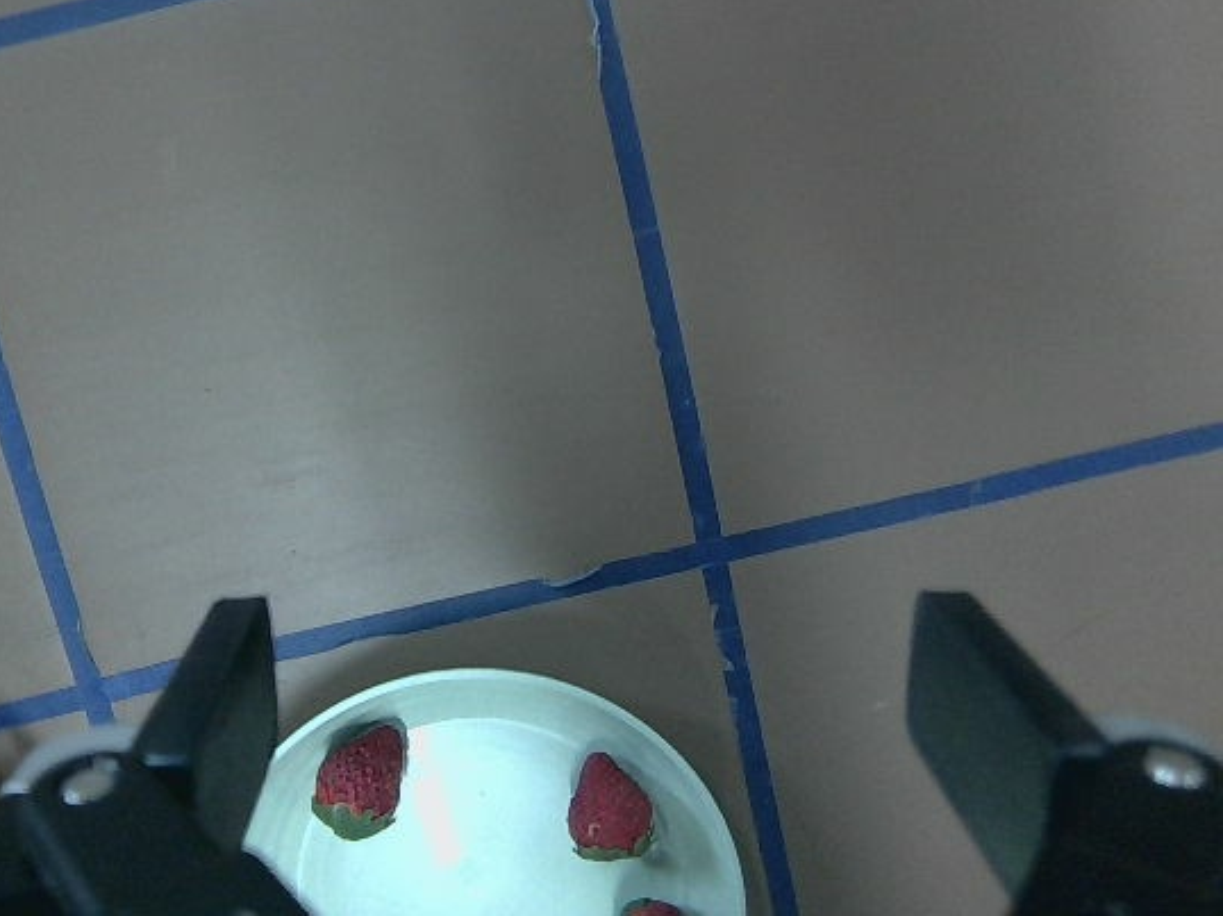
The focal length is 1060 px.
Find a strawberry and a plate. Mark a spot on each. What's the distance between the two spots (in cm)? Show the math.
Strawberry: at (610, 814), depth ≈ 37.3 cm
Plate: at (478, 842), depth ≈ 40.2 cm
Offset in the image plane ≈ 5.2 cm
Depth offset = 40.2 − 37.3 = 2.9 cm
Total distance = √(offset in the image plane² + depth offset²) = √(5.2² + 2.9²) = 6.0 cm
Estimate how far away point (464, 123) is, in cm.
37.1
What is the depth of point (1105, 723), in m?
0.403
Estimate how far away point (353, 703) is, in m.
0.375
